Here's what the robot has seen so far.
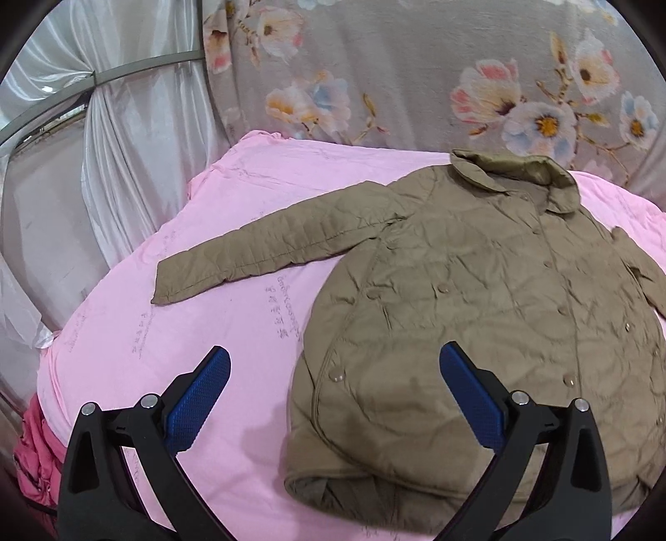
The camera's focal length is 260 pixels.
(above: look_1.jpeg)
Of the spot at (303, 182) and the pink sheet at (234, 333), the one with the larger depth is the spot at (303, 182).
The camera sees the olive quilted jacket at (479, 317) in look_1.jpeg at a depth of 219mm.
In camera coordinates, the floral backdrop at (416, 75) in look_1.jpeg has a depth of 442mm.
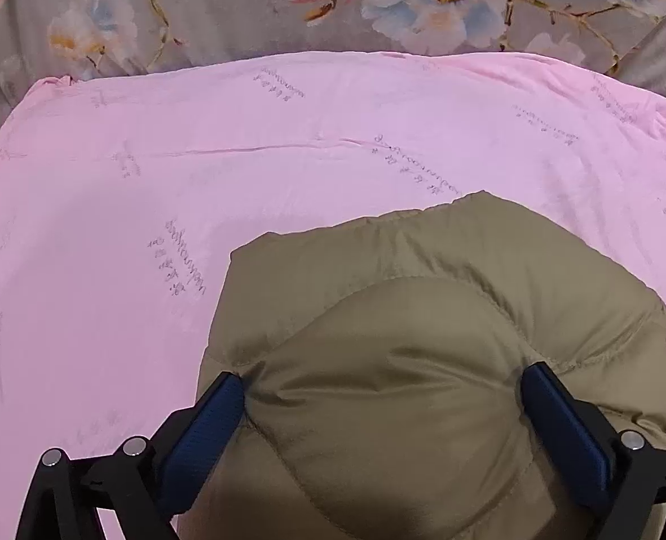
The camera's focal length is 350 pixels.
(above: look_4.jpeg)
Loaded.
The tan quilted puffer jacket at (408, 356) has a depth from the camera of 97mm.
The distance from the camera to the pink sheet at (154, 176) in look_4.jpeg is 344mm.
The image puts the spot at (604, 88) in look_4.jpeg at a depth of 370mm.
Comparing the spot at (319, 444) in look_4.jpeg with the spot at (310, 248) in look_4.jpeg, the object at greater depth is the spot at (310, 248) in look_4.jpeg.
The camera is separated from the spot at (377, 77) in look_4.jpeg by 404mm.
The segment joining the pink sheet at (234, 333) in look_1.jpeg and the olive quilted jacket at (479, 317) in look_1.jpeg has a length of 268mm.
